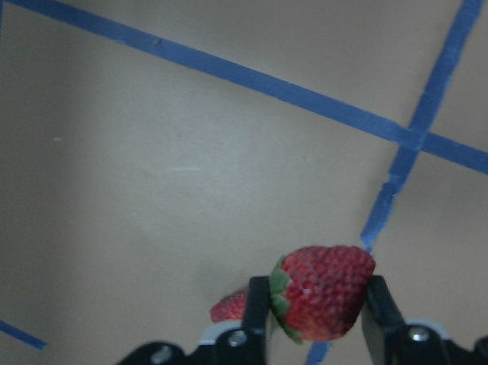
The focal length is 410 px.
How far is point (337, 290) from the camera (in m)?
0.134
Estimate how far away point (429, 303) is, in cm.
22.0
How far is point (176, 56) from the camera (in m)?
0.212
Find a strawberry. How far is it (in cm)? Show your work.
Pixel: (317, 283)
Endpoints: (270, 294), (364, 294)
Apparent size = 364 − 270 = 94 px
Actual size ≈ 3.2 cm
Distance from the camera = focal length × actual size / apparent size = 410 × 3.2 / 94 = 14.0 cm
